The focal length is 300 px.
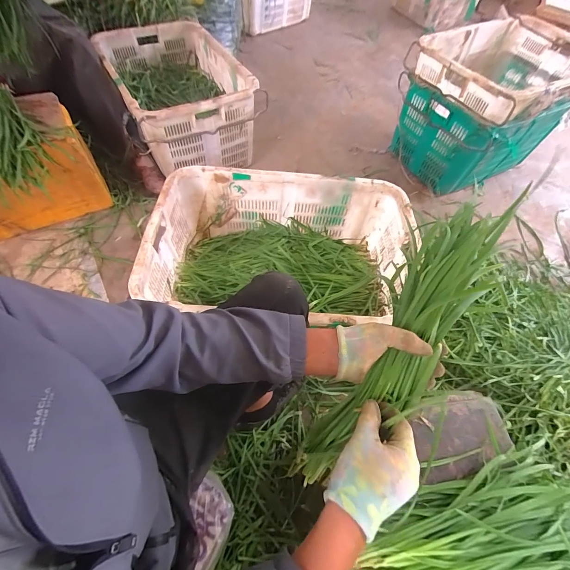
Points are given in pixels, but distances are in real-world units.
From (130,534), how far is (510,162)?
1909mm

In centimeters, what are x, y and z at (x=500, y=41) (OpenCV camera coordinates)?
(105.6, -119.2, 145.9)

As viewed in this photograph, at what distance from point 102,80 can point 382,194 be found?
107.3 centimetres

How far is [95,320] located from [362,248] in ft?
3.012

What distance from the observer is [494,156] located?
1312 mm

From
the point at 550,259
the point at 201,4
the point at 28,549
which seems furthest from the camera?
the point at 201,4

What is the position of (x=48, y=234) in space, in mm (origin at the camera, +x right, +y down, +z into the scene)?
(-885, -188, 1115)

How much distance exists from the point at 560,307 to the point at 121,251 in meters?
1.622

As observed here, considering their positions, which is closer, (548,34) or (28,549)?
(28,549)

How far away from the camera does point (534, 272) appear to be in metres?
1.203

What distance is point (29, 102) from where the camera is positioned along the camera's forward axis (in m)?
0.972

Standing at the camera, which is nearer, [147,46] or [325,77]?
[147,46]

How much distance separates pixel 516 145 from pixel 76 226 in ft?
6.134

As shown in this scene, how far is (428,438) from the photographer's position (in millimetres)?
600

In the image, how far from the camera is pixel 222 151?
124.6 centimetres

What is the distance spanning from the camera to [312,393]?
90.3 centimetres

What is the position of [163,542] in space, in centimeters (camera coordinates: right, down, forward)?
(-13.9, 29.3, 33.9)

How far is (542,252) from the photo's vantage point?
4.227ft

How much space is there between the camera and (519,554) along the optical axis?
0.457 metres

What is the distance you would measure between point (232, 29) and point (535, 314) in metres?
2.209

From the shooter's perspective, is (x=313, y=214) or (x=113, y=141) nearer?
(x=313, y=214)

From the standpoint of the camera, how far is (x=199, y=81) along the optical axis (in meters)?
1.378

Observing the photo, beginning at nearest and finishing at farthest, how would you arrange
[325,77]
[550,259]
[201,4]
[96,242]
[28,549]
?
[28,549] < [96,242] < [550,259] < [201,4] < [325,77]
